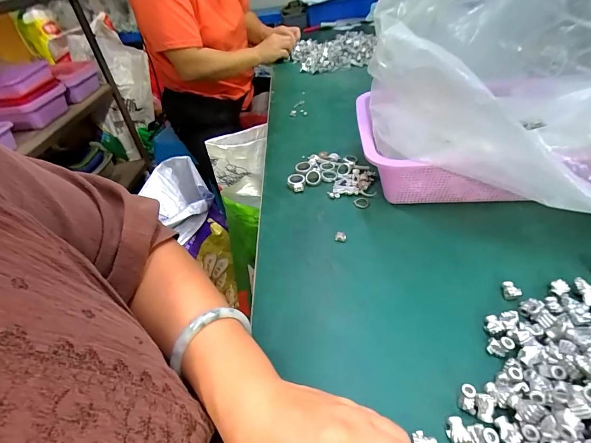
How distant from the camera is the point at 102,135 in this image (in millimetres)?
1545

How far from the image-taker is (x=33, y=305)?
0.145 m

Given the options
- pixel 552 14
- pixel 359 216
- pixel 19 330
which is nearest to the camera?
pixel 19 330

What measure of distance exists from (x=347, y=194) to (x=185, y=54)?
691mm

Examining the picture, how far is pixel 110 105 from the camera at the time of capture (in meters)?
1.479

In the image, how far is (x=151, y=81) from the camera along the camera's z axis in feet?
4.728

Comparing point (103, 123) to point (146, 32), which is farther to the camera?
point (103, 123)

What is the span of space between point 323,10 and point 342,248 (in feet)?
3.849

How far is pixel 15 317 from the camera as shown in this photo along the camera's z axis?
0.136m

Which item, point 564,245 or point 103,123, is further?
point 103,123

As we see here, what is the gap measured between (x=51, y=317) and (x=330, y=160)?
1.345ft

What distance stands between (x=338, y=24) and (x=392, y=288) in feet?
4.035

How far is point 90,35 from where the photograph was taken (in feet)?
4.211

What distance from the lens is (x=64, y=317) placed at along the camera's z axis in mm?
154

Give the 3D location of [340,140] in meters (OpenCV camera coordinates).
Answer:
(0.076, -0.137, 0.543)

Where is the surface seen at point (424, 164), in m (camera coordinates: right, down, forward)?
(0.137, -0.061, 0.339)

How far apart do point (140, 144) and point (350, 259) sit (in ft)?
5.256

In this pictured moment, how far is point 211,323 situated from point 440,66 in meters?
0.294

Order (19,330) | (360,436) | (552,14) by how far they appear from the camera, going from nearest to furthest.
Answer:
(19,330)
(360,436)
(552,14)

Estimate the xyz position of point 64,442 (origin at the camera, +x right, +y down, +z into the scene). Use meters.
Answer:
(-0.090, 0.086, 0.125)

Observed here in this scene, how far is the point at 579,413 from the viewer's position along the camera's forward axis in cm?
19.9

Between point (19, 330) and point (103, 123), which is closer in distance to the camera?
point (19, 330)

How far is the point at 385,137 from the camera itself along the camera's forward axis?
37.1cm
